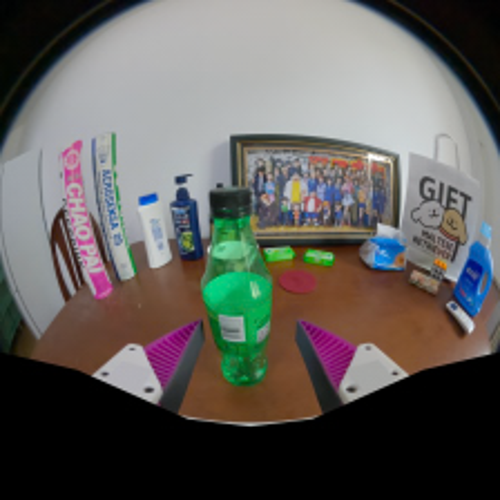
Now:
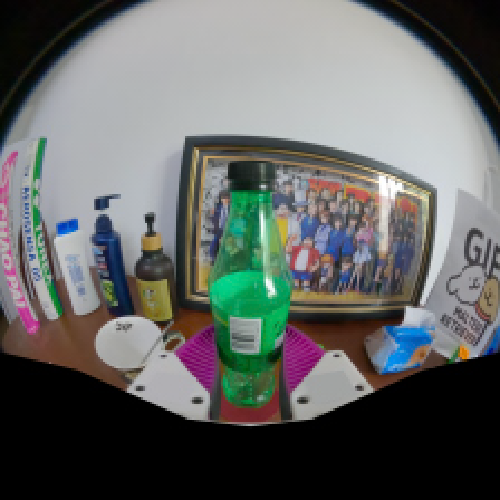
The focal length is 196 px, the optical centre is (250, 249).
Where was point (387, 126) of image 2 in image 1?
[358, 114]
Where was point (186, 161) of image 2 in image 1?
[232, 151]
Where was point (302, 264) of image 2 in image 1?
[311, 207]
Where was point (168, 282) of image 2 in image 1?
hidden
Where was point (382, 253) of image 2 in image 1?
[361, 199]
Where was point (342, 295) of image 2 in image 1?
[339, 227]
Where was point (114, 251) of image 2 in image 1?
[193, 211]
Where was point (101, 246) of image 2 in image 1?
[184, 208]
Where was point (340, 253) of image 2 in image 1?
[333, 199]
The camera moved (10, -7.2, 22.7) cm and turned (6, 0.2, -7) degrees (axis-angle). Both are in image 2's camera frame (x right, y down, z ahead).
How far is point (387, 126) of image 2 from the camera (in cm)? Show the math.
Match in image 1: (358, 114)
Lens distortion: too large to triangulate
Depth ≈ 32.8 cm
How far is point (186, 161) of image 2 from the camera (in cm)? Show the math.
Match in image 1: (232, 151)
Lens distortion: too large to triangulate
Depth ≈ 32.9 cm
